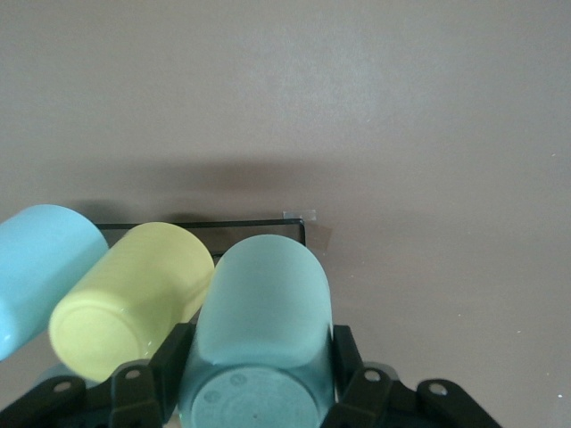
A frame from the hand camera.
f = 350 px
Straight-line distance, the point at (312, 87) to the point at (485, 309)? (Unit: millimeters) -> About 283 mm, straight-line.
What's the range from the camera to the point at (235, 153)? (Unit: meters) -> 0.311 m or so.
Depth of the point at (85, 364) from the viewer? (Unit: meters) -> Roughly 0.179 m from the viewpoint.
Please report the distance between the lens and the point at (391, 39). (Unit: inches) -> It's 11.3 in away.
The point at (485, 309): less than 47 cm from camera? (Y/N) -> Y
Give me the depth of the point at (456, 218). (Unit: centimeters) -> Somewhere near 32.8 cm.
